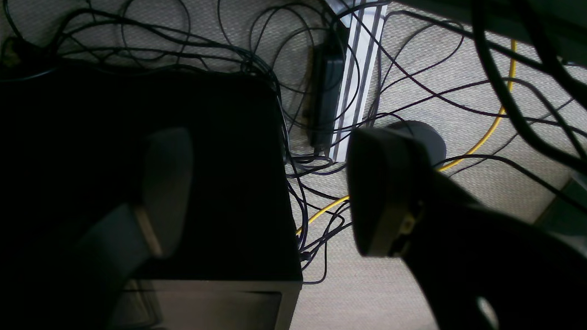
viewer distance to the point at (251, 61) - 61.1 cm.
viewer distance to the point at (138, 39) - 56.8 cm.
viewer distance to the point at (364, 288) - 108.6 cm.
viewer distance to the point at (287, 256) - 25.0 cm.
viewer distance to the point at (109, 40) - 56.3 cm.
viewer distance to the point at (330, 92) - 61.9 cm.
